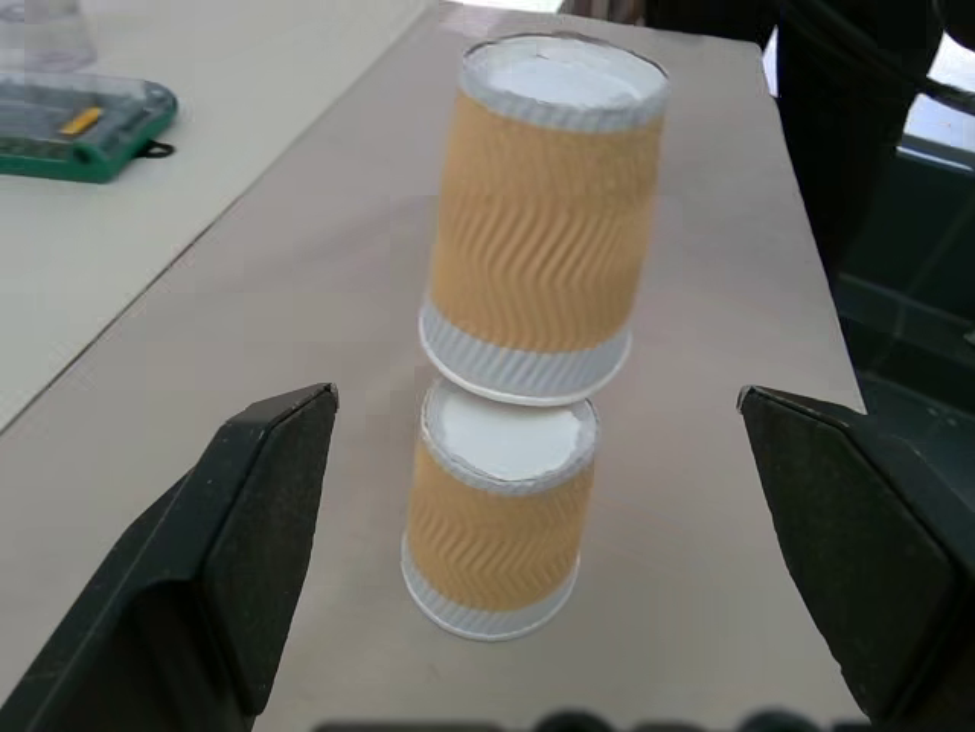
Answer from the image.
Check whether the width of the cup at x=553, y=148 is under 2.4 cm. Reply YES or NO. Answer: NO.
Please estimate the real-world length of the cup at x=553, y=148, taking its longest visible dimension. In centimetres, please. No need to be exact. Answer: around 9 cm
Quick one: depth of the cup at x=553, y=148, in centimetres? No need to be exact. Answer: Around 13 cm.
